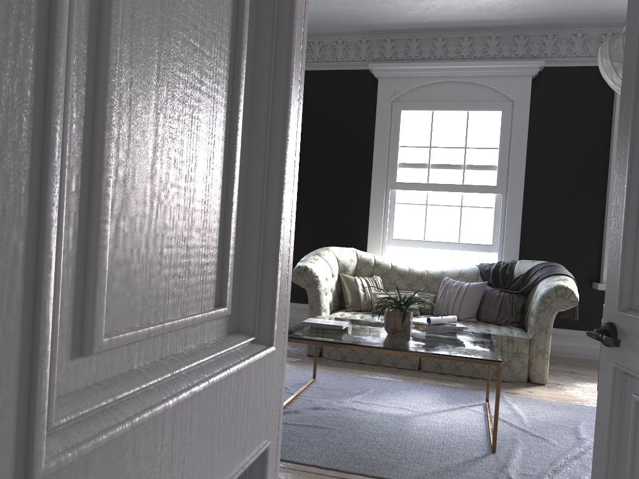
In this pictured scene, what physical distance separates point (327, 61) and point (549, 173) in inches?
124

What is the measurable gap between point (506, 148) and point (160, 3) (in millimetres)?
6616

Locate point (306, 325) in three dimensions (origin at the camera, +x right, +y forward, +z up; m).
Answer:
(-0.10, 4.16, -0.57)

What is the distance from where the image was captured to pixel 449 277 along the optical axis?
6.34m

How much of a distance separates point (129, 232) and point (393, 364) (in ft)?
16.7

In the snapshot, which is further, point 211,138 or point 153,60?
point 211,138

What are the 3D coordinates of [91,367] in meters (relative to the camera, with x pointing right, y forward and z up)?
(-0.22, 0.53, -0.11)

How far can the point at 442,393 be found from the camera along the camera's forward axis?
459 centimetres

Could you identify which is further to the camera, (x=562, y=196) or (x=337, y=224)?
(x=337, y=224)

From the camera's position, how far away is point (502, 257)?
6721 mm

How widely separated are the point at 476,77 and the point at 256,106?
6482 millimetres

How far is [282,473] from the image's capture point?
113 inches

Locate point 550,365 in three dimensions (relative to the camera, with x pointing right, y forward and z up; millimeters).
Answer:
(2514, 6033, -1257)

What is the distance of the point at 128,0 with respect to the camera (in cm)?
55

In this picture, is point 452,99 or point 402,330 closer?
point 402,330

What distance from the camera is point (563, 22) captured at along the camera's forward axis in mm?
6411

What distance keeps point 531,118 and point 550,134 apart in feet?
0.99

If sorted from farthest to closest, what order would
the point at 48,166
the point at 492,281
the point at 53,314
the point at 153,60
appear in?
the point at 492,281 > the point at 153,60 > the point at 53,314 > the point at 48,166

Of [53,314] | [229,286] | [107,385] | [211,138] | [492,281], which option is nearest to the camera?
[53,314]

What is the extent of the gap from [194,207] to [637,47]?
1.61 meters

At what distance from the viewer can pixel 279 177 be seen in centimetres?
91

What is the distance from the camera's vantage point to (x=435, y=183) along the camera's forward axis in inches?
273

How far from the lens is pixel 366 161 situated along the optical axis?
7232 mm
